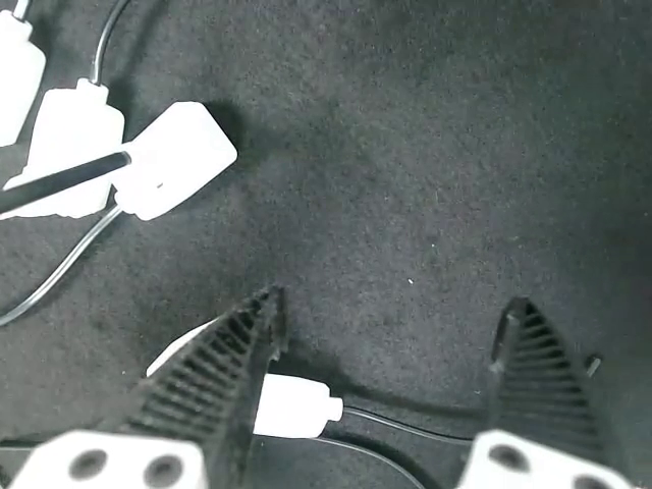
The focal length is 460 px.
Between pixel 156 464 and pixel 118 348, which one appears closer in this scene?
pixel 156 464

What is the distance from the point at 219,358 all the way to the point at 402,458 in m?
0.163

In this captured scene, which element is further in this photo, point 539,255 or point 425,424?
point 425,424

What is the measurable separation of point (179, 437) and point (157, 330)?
0.157 meters

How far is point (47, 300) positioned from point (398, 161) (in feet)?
0.608

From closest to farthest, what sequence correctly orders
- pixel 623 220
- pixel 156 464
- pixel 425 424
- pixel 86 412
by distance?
pixel 156 464 → pixel 623 220 → pixel 425 424 → pixel 86 412

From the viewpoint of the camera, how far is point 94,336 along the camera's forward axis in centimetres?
23.5

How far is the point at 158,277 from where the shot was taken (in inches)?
8.63

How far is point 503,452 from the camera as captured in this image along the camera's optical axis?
75 millimetres

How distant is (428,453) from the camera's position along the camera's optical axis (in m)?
0.224

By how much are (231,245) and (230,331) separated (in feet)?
0.335

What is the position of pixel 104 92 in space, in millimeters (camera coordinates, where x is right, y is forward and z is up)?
(-89, 191, 60)

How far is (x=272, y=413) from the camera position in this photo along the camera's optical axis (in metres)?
0.206

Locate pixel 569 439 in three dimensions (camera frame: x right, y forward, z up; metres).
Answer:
(0.042, 0.078, -0.034)

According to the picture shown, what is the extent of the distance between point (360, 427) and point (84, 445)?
0.171 metres

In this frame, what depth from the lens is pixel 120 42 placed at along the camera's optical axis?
0.622ft

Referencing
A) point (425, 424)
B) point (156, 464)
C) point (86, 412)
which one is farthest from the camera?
point (86, 412)

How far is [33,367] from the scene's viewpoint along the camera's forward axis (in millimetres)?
247

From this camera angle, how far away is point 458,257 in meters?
0.194

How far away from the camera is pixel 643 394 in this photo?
19.9cm

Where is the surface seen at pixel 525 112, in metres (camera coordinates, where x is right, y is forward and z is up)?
(0.077, 0.174, 0.047)

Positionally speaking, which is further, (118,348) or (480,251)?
(118,348)

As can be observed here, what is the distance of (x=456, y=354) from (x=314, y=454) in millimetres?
91
